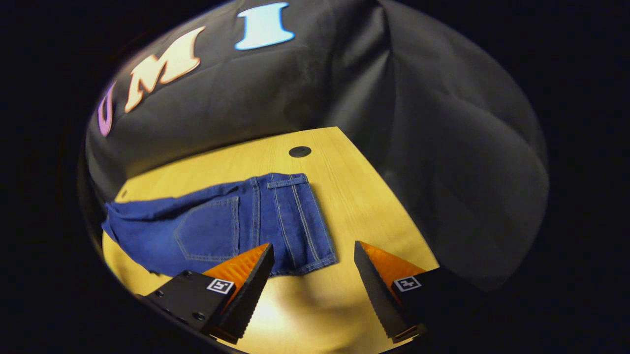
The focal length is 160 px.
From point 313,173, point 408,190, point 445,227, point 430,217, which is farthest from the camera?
point 408,190

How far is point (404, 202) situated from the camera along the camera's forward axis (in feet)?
2.214

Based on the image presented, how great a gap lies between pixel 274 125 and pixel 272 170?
8.82 inches

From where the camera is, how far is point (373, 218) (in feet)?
0.718

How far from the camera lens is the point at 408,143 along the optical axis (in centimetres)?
55.1

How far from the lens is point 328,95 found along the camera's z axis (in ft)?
1.468

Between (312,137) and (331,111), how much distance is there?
0.143 m

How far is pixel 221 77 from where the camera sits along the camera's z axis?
29.9cm

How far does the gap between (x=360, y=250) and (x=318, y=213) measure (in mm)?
102

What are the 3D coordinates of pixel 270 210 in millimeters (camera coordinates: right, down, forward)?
(-70, 52, 235)

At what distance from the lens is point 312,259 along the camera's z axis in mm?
171

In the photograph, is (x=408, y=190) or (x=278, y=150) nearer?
(x=278, y=150)

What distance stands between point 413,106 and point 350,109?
25.0 centimetres

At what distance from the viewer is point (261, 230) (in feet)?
0.680

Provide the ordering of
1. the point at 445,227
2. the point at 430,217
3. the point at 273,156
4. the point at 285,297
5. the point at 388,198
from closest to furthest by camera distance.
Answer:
the point at 285,297 → the point at 388,198 → the point at 273,156 → the point at 445,227 → the point at 430,217

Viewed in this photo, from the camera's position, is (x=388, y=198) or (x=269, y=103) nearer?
(x=388, y=198)

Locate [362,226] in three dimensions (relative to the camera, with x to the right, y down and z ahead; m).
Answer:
(0.066, 0.074, 0.210)

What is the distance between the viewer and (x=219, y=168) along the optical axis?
36.8 cm

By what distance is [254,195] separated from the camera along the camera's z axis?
0.259 meters

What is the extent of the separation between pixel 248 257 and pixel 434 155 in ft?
2.068

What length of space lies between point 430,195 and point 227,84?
0.844 metres

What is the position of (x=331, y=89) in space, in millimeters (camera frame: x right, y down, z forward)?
(53, -341, 437)
